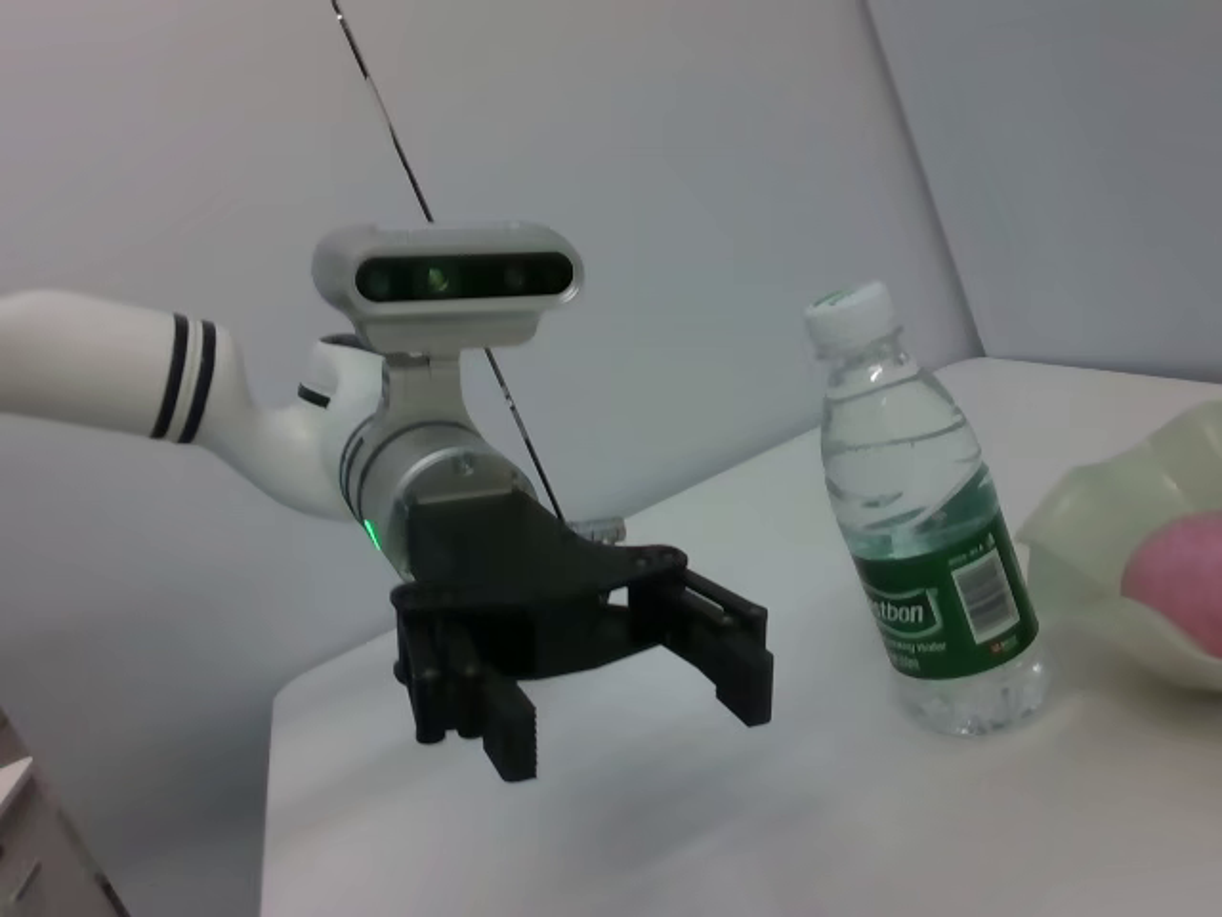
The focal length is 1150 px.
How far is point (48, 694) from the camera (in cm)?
78.8
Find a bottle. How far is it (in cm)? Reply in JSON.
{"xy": [909, 486], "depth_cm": 42.4}
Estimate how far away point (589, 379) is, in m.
0.871
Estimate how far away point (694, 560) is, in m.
0.743
